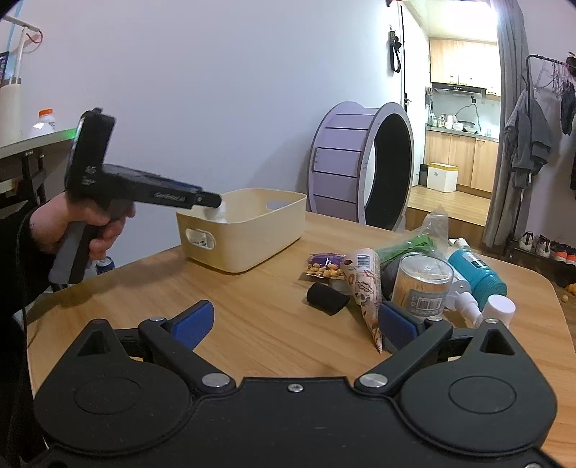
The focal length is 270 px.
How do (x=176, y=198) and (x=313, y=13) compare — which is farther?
(x=313, y=13)

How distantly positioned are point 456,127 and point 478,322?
363.8 cm

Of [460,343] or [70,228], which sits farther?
[70,228]

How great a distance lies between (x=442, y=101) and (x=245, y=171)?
11.218 feet

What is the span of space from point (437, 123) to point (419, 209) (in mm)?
1820

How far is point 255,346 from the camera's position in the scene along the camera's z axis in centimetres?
22.3

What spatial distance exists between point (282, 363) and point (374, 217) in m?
1.59

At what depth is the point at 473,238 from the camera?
1750 mm

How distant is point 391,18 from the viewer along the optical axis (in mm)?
1724

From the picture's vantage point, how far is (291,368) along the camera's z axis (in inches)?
7.84

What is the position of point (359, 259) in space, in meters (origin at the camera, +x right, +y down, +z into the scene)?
(0.070, 0.022, 0.284)

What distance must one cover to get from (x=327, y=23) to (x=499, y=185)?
153.0 cm

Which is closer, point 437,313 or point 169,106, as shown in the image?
point 437,313

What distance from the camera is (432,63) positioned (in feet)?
9.21

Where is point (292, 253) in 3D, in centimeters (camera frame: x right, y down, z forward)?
(-0.3, 2.1, 40.5)

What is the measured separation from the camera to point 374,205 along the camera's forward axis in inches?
69.53

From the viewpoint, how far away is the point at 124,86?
0.62 meters

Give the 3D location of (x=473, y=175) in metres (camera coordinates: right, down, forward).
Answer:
(2.252, -0.805, 2.773)

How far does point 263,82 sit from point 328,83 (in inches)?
19.87

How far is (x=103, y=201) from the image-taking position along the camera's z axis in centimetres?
20.2

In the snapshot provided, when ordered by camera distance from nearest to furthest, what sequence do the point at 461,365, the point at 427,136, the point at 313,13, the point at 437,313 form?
1. the point at 461,365
2. the point at 437,313
3. the point at 313,13
4. the point at 427,136

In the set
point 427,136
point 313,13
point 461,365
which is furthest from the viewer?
point 427,136

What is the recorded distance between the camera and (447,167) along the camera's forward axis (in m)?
2.71
